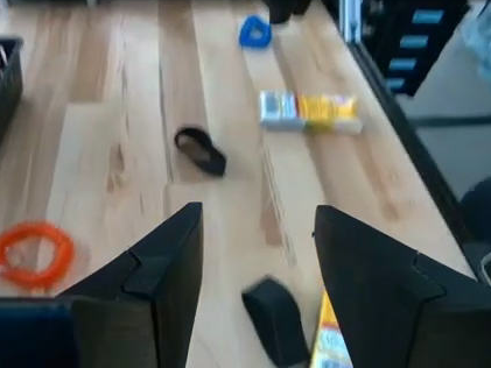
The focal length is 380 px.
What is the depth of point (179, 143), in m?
0.334
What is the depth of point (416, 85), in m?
0.665
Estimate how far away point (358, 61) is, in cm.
44.0
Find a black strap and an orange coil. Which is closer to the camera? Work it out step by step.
Black strap: pixel (193, 141), depth ≈ 33.4 cm
Orange coil: pixel (32, 280), depth ≈ 24.8 cm
Comparison: 24.8 < 33.4
Closer to the camera: orange coil
